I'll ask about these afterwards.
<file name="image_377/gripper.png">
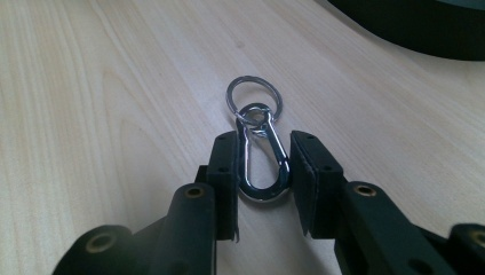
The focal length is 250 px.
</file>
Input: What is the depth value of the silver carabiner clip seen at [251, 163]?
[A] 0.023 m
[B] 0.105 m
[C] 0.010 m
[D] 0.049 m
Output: B
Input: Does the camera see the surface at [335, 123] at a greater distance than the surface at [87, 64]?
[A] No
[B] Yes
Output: A
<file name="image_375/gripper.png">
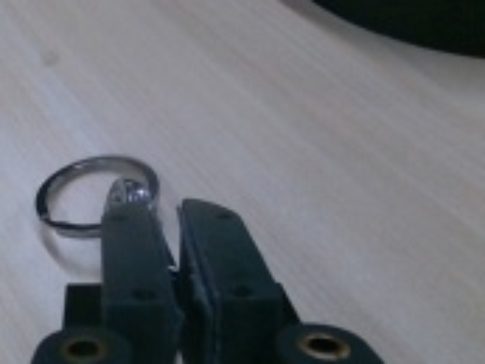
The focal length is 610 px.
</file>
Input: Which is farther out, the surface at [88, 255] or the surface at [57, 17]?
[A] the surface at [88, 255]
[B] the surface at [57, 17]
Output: B
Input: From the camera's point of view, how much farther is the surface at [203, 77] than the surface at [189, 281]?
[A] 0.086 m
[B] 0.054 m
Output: A
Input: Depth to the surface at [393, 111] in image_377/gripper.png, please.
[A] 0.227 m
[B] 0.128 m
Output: B
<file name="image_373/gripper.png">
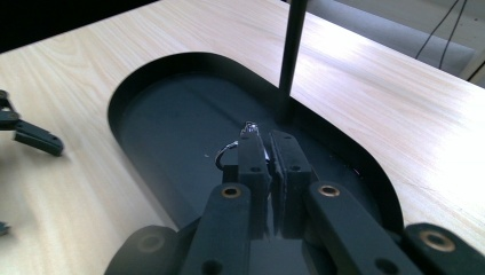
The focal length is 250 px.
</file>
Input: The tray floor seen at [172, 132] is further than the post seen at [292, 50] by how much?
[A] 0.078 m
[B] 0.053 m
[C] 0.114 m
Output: B
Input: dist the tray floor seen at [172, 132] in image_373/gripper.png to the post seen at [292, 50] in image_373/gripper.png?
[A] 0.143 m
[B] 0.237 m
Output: A
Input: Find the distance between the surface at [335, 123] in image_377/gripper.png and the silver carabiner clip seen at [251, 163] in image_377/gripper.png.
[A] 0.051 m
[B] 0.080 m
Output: A
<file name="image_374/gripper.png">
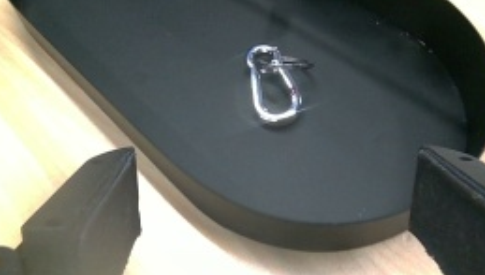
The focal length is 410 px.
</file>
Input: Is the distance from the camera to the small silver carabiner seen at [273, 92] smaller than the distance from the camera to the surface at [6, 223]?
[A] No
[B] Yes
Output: A
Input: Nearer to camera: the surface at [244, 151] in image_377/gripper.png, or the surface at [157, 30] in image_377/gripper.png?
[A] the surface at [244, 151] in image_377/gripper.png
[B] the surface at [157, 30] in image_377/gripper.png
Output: A
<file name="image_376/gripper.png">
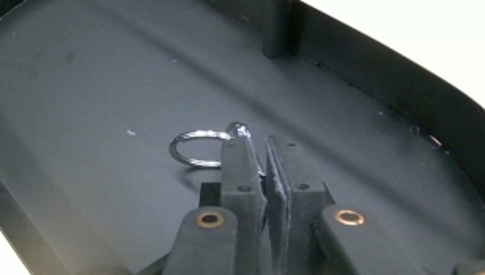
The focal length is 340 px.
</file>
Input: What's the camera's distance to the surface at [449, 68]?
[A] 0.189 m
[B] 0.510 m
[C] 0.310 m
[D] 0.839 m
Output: A
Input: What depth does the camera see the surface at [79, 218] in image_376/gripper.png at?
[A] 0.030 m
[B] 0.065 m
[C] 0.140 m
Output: C
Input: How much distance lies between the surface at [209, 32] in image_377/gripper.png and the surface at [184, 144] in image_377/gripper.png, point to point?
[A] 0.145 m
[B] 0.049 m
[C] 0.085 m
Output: C
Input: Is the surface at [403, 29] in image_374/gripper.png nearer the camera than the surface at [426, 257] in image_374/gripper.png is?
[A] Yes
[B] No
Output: B
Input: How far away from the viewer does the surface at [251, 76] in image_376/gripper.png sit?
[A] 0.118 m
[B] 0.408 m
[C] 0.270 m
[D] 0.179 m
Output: D
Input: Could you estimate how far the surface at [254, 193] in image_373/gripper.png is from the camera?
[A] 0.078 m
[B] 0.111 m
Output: A
